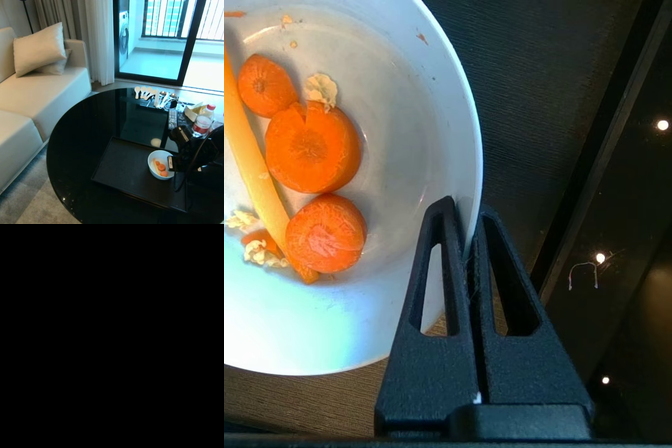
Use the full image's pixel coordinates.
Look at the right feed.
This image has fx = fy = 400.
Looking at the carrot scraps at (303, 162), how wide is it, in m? Close to 0.034 meters.
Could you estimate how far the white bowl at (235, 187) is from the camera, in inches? It's 6.1 inches away.
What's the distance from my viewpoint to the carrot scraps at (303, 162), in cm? Looks like 14.3 centimeters.
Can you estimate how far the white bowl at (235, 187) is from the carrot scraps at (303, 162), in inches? Roughly 1.3 inches.
